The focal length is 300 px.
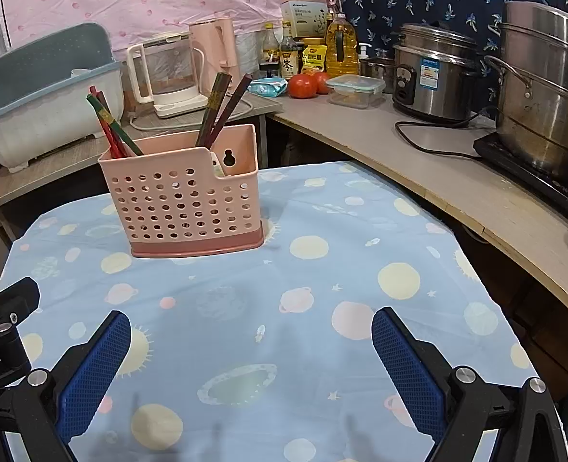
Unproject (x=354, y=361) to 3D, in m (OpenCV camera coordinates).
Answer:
(0.068, 0.122, 0.259)

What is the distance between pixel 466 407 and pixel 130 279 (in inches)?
14.77

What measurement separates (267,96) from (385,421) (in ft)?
3.00

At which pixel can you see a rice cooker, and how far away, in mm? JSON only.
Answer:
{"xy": [434, 70], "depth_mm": 605}

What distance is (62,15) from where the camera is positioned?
52.9 cm

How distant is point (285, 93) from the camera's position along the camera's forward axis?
2.987ft

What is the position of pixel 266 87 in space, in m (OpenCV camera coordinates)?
(-0.046, -0.456, 0.875)

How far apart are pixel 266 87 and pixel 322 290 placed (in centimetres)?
75.9

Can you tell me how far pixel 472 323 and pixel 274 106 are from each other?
66.0cm

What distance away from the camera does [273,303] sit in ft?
1.04

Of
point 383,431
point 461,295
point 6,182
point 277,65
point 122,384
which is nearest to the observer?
point 383,431

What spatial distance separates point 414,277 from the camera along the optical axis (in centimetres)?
33.8

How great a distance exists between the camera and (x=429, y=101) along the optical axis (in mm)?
664

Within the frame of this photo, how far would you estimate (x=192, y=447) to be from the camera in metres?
0.19

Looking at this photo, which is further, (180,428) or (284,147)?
(284,147)

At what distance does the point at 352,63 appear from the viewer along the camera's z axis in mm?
879

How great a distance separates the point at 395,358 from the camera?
88 mm

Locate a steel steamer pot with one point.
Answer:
(554, 99)

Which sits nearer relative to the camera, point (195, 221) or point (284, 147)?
point (195, 221)
